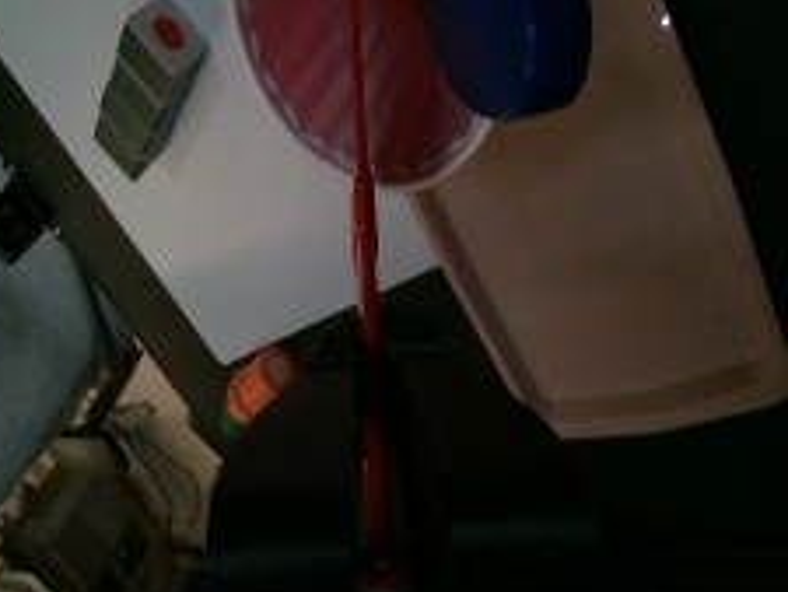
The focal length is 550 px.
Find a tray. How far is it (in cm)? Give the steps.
Location: (600, 250)
Opposite edges: (440, 254), (715, 151)
Size in pixels = √((715 - 440)² + (254 - 151)²) = 294 px
True size ≈ 14.9 cm
Depth = focal length × true size / size in pixels = 550 × 14.9 / 294 = 27.9 cm
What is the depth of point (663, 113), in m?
0.251
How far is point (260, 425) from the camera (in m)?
0.090
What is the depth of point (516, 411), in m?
0.089
